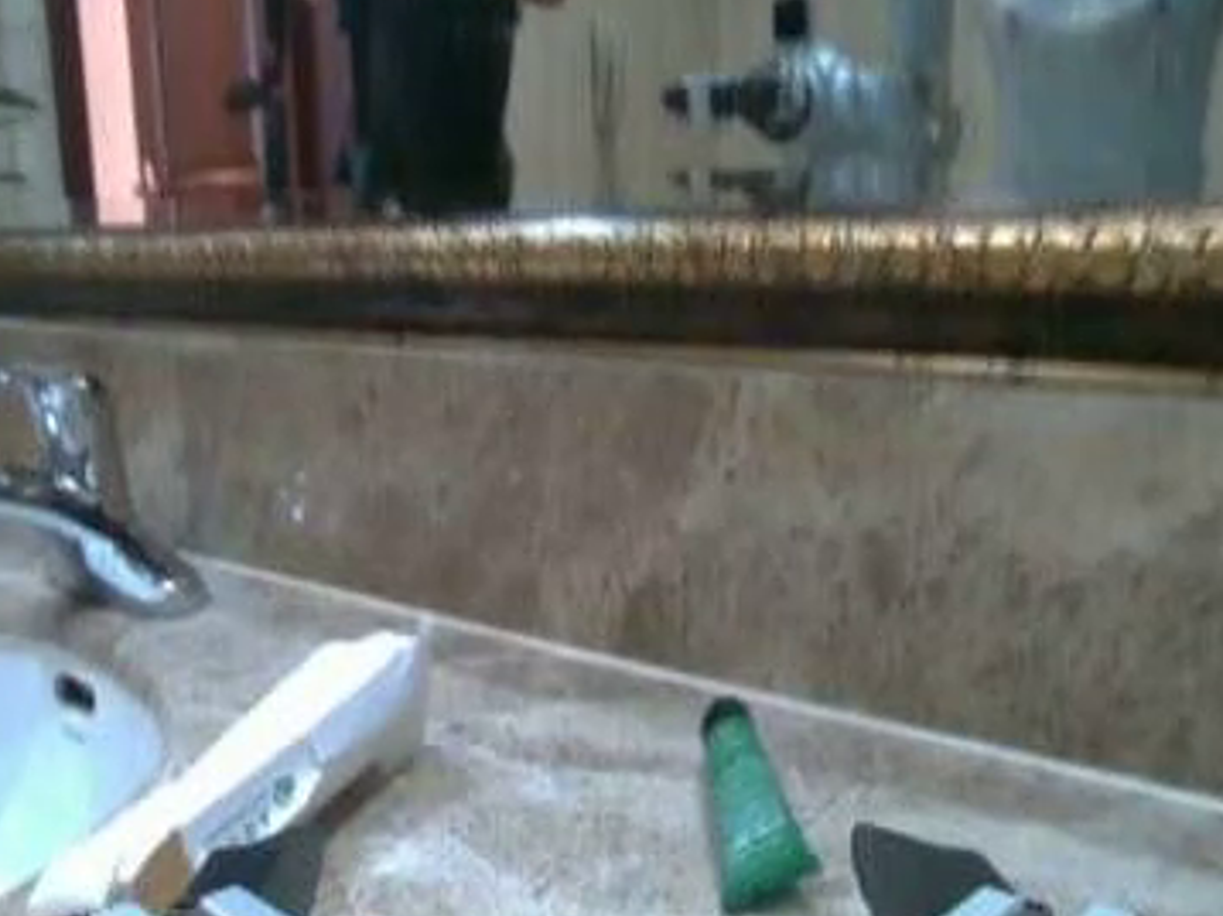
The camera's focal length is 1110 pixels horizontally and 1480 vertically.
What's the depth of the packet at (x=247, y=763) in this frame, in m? Roughly 0.426 m
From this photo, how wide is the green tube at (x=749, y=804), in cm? Roughly 3.5 cm
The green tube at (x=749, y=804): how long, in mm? Roughly 80 mm
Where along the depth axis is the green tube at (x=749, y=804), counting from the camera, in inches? Roughly 16.8 in
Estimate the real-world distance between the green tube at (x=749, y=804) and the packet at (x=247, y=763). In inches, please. Roughly 7.6 in
